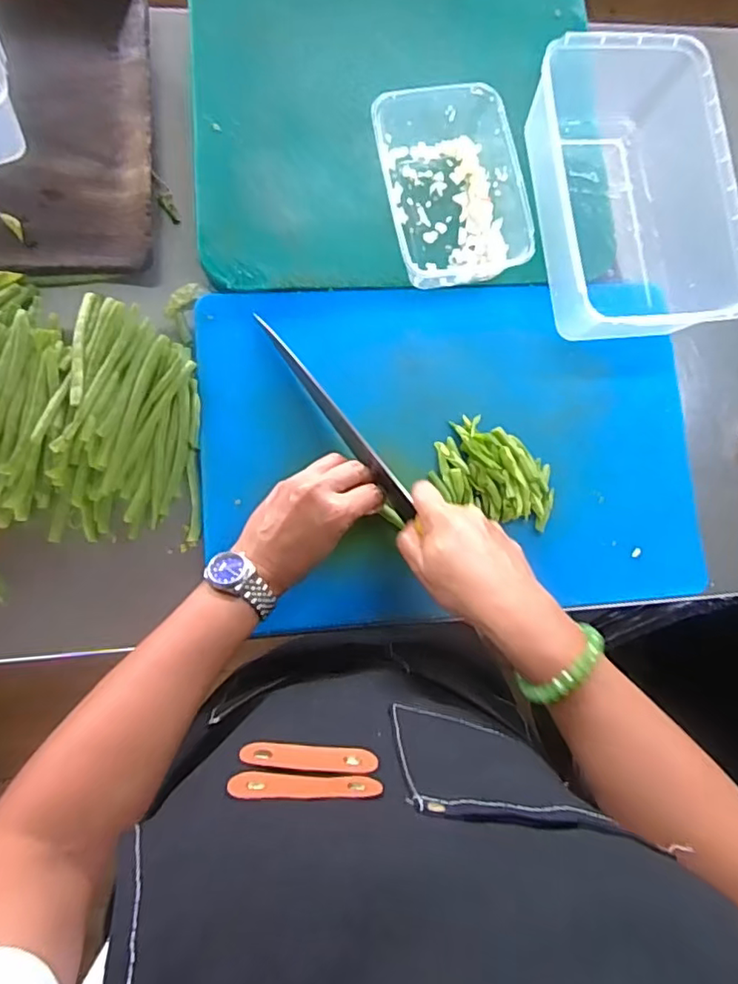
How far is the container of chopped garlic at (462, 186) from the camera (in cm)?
53.2
